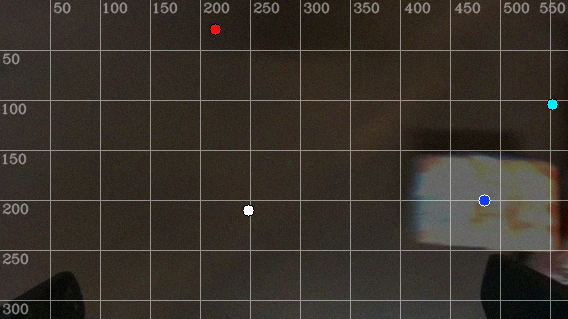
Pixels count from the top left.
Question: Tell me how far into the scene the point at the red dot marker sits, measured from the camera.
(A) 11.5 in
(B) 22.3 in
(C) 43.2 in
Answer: (A) 11.5 in

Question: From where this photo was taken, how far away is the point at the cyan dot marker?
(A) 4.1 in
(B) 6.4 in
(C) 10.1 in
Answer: (C) 10.1 in

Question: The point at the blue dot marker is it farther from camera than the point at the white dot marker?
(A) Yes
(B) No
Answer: (B) No

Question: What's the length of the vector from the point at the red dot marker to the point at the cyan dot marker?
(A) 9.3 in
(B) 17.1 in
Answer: (A) 9.3 in

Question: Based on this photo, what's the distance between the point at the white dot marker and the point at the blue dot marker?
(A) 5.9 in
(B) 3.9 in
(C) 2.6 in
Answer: (A) 5.9 in

